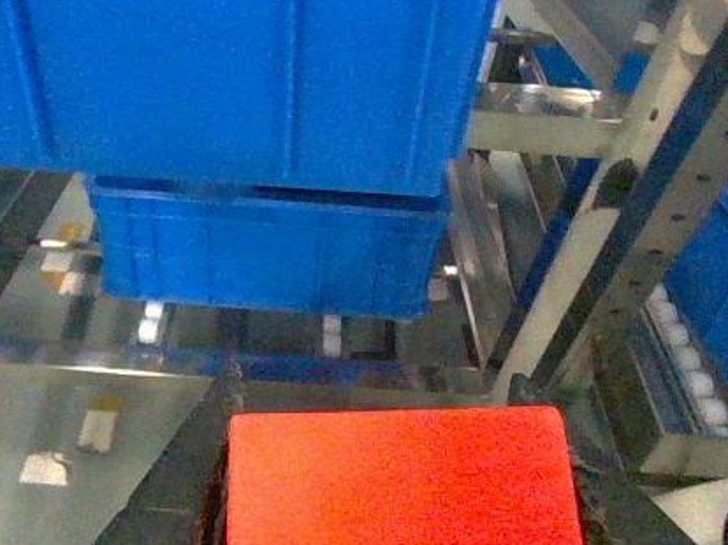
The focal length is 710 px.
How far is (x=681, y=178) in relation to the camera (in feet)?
2.11

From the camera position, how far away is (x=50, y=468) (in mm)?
988

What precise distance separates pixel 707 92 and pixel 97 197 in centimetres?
61.7

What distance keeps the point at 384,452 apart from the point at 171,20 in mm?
304

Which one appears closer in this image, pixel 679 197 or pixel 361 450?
pixel 361 450

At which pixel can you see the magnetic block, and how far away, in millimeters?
(405,523), 69 millimeters

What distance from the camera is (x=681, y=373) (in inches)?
32.93

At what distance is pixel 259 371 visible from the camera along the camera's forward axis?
844 millimetres

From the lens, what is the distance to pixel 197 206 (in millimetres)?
790

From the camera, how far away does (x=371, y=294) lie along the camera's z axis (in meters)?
0.89

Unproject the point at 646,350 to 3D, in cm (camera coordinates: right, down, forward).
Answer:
(32.4, 9.0, 84.6)

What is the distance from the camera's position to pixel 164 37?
13.08 inches

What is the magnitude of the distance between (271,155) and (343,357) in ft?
1.72

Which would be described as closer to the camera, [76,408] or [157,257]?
[157,257]

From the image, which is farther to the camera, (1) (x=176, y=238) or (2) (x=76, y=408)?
(2) (x=76, y=408)

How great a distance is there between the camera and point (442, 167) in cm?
39.2

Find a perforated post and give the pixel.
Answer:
(686, 111)

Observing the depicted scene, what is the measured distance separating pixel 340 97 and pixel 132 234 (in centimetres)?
52.8

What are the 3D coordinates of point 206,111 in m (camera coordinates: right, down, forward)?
(-0.082, -0.084, 0.362)
